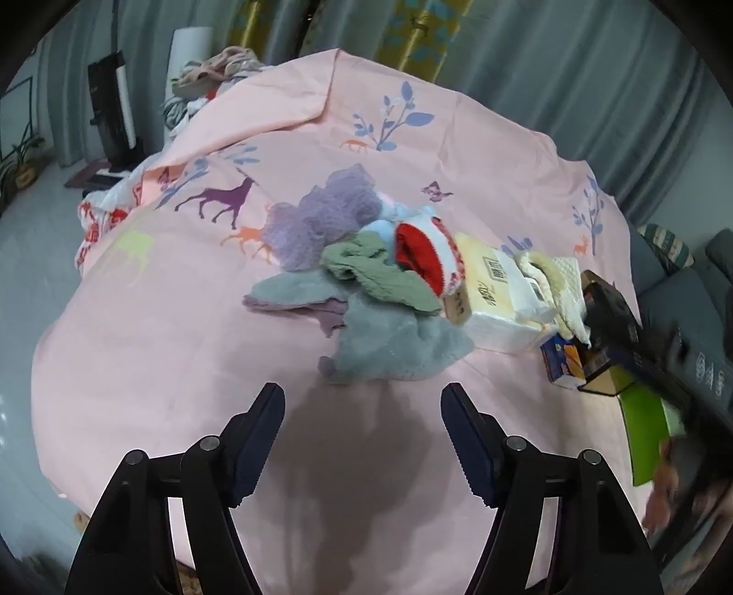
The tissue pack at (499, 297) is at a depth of 241 mm.
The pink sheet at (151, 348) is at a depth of 162 mm.
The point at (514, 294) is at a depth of 251 mm.
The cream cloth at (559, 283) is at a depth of 270 mm.
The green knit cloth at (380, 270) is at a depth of 201 mm.
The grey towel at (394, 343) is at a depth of 207 mm.
